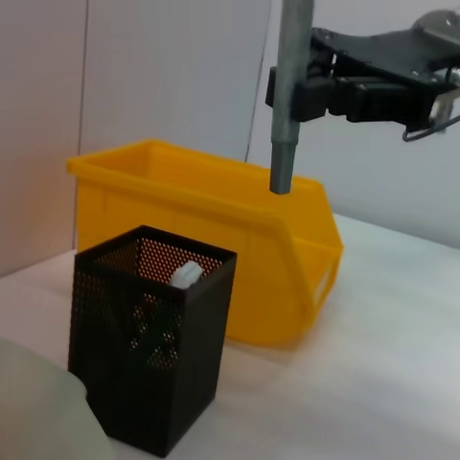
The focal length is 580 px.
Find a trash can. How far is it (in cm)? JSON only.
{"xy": [147, 337], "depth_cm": 32.8}
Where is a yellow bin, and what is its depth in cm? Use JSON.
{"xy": [213, 200], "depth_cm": 44.0}
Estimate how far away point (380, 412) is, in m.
0.432
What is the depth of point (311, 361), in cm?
47.9
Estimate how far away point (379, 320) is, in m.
0.575
